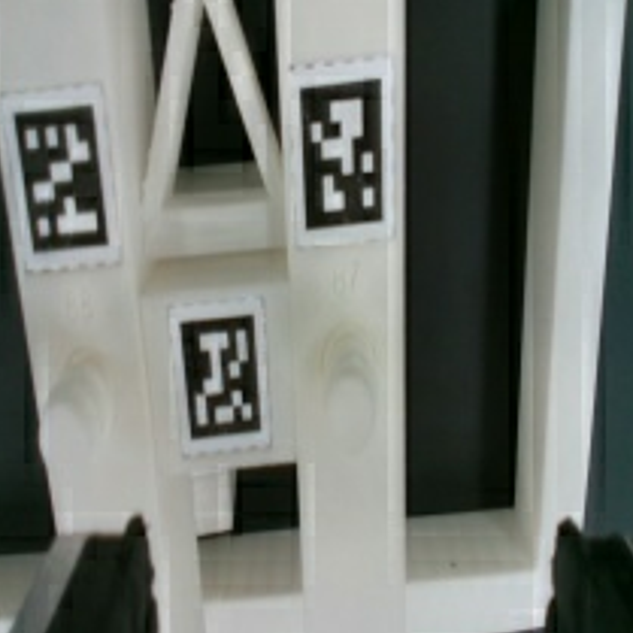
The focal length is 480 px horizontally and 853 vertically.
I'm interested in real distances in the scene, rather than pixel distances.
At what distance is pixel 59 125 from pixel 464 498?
0.210 m

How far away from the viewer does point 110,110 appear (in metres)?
0.116

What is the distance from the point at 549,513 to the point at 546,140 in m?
0.096

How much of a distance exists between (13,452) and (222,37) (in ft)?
0.620

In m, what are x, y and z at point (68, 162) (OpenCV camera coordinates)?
(-0.061, -0.021, 0.118)

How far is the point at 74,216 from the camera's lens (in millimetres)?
121

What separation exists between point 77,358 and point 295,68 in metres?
0.072

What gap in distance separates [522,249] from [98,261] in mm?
184

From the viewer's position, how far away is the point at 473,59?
20.9 centimetres

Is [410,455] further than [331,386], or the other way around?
[410,455]

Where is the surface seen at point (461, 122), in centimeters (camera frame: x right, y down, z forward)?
(6.5, -4.9, 21.5)

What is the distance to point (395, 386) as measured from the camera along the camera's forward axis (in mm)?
131

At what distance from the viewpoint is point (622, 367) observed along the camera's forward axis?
0.786ft

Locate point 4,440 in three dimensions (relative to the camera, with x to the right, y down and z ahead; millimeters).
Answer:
(-153, 34, 236)

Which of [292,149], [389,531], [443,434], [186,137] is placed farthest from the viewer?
[443,434]

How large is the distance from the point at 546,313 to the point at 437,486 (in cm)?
7.5

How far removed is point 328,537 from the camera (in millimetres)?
139

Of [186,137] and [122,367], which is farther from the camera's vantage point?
[186,137]

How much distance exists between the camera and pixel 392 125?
0.385 ft

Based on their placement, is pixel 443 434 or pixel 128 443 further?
pixel 443 434

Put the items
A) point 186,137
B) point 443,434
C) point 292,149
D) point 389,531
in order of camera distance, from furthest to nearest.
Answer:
point 443,434 → point 186,137 → point 389,531 → point 292,149

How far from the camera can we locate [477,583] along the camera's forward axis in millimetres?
231

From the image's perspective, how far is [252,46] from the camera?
0.684 ft
